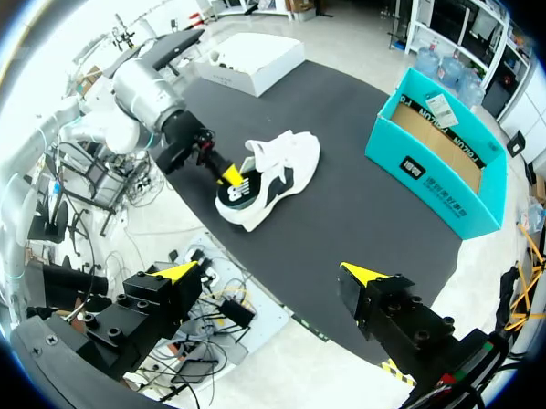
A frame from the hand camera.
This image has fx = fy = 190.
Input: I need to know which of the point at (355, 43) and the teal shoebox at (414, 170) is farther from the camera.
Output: Probably the point at (355, 43).
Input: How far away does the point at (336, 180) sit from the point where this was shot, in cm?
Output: Somewhere near 45.7cm.
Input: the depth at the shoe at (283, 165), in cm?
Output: Approximately 40.7cm.
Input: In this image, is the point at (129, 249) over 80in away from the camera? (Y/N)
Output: N
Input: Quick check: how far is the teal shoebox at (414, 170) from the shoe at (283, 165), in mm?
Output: Just about 302mm.
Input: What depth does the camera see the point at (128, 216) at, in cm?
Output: 153.6cm, roughly.
